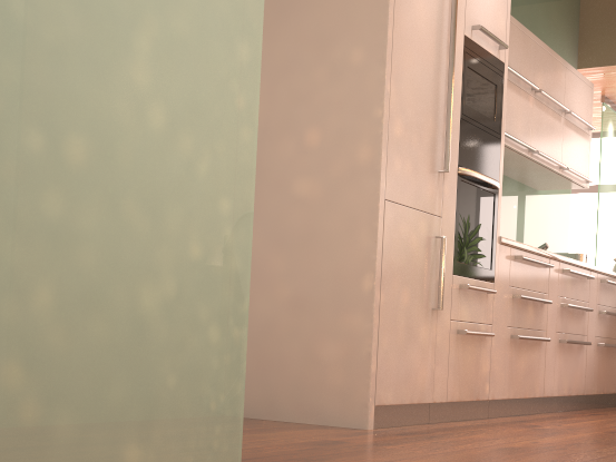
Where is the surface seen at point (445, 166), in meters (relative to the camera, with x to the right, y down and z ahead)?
(0.59, -0.28, 4.24)

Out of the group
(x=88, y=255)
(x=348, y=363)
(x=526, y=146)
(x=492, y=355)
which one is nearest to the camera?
(x=88, y=255)

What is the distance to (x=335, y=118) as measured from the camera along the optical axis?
3994 mm

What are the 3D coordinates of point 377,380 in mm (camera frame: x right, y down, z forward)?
(268, 581, 3790)

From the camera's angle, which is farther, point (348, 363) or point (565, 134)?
point (565, 134)

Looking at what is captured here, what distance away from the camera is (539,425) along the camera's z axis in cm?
435

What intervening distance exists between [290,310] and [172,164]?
2.46 metres

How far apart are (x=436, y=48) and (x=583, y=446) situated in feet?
5.95

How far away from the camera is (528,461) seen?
2855 millimetres

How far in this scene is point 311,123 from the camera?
406cm

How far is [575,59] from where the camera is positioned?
784cm

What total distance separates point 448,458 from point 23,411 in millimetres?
1776

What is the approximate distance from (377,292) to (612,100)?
5669 mm

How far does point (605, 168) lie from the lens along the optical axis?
861cm

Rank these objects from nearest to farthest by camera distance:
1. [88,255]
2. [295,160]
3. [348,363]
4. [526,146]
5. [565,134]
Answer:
[88,255]
[348,363]
[295,160]
[526,146]
[565,134]

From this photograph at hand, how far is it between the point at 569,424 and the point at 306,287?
151 centimetres

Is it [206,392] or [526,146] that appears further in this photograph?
[526,146]

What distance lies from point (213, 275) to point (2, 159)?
445 millimetres

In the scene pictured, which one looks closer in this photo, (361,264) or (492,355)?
(361,264)

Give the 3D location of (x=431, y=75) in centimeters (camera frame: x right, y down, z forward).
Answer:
(53, -65, 421)

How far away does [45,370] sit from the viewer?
1.36 meters

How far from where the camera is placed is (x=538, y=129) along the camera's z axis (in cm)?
612

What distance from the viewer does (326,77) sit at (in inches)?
159
